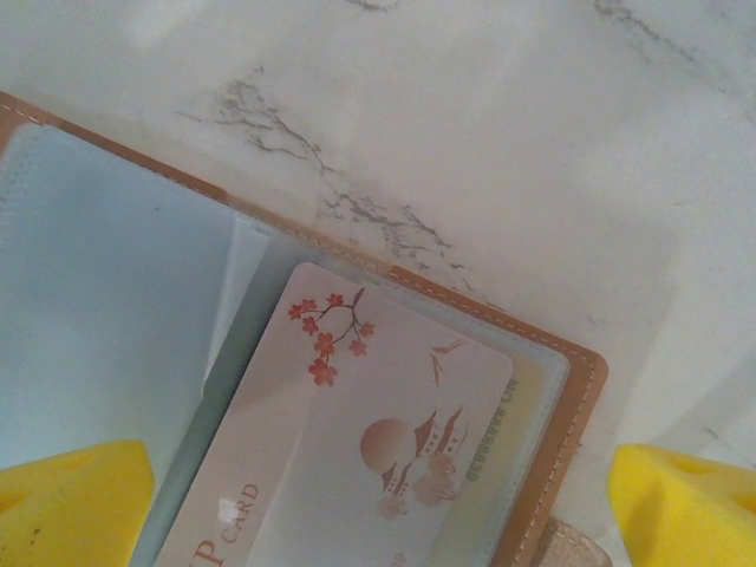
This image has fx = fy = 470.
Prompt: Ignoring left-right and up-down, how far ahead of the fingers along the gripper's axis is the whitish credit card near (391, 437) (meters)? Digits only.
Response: 0.010

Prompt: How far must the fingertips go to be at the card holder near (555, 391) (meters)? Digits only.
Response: 0.049

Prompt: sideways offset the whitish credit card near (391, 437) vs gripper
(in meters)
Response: right: 0.002

